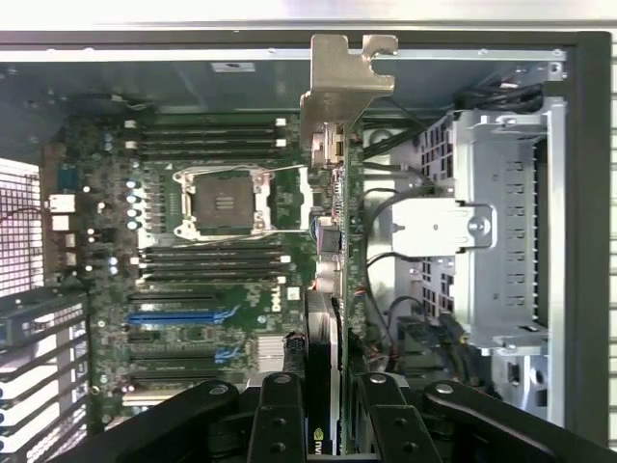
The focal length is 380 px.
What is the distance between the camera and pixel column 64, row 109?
33.9 cm

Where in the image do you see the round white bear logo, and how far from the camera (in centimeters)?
Not in frame

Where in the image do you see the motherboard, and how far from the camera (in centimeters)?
column 193, row 338, 39.1 cm

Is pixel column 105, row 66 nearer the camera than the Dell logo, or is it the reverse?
Pixel column 105, row 66

